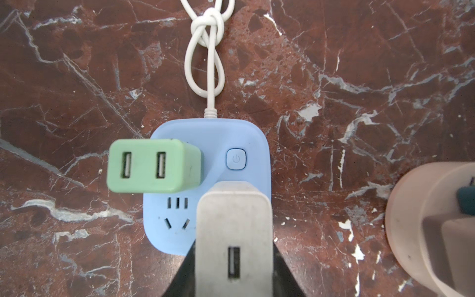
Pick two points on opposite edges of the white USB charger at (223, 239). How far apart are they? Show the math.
Real size ≈ 3.2 cm
Edges: (196, 239), (273, 239)
Size in the image = 273 − 196 = 77 px
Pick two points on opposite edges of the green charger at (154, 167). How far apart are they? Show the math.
Real size ≈ 2.5 cm
Edges: (154, 139), (154, 192)
Size in the image = 192 − 139 = 53 px
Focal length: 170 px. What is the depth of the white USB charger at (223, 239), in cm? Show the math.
Depth = focal length × real size / size in the image = 170 × 3.2 / 77 = 7.1 cm
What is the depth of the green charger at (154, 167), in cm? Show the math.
Depth = focal length × real size / size in the image = 170 × 2.5 / 53 = 8.0 cm
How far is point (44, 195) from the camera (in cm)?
16.7
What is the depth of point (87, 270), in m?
0.16
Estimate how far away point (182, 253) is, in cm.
12.4
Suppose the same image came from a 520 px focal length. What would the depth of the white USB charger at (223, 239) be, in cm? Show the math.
Depth = focal length × real size / size in the image = 520 × 3.2 / 77 = 21.6 cm
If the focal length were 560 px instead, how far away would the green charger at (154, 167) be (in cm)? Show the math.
Depth = focal length × real size / size in the image = 560 × 2.5 / 53 = 26.4 cm
